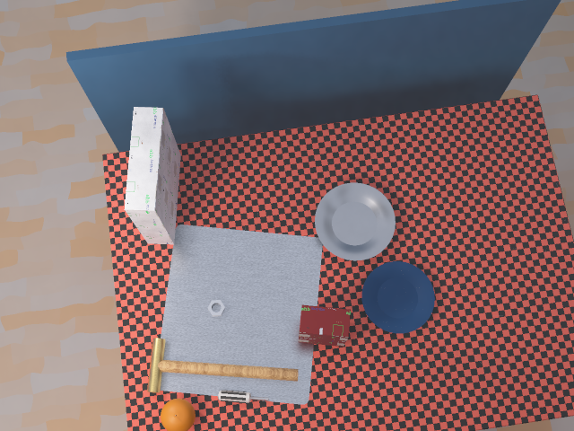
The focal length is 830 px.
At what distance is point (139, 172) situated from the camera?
156.8cm

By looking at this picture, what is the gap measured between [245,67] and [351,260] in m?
0.48

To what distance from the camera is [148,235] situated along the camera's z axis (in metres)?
1.74

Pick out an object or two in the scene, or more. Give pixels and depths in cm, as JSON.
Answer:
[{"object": "hammer", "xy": [208, 369], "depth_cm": 171.7}, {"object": "plate", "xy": [398, 297], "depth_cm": 178.0}]

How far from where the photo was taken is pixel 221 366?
172.0 centimetres

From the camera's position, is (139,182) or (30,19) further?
(30,19)

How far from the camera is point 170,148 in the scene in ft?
5.63

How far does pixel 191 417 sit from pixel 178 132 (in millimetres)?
768

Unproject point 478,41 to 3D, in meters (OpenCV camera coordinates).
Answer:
(0.429, -0.389, 1.863)

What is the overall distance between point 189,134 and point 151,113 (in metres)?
0.54

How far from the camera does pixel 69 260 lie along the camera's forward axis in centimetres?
243.7

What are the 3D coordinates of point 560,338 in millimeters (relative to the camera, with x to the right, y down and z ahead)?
(581, 261, 1760)

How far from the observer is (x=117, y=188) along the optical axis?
184.8cm

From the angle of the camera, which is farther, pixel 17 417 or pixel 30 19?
pixel 30 19

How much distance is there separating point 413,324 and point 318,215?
1.012 ft

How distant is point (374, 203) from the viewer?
1.83 metres

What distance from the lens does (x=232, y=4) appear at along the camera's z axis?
265.9 cm
